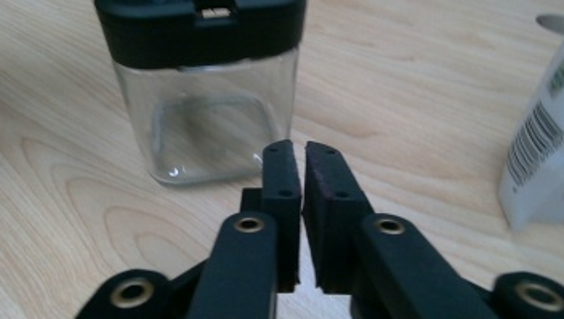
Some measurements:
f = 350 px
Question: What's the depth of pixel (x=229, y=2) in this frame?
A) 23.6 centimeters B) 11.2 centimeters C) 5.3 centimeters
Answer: B

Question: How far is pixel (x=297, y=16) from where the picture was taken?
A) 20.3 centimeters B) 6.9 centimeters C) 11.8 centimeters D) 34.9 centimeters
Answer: C

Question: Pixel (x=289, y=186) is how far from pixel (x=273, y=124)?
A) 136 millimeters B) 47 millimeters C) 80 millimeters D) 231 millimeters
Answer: C

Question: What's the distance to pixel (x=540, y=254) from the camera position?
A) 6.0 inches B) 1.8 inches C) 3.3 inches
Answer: A

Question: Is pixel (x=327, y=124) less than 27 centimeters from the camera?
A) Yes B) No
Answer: A

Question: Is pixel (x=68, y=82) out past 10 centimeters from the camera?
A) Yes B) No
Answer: A

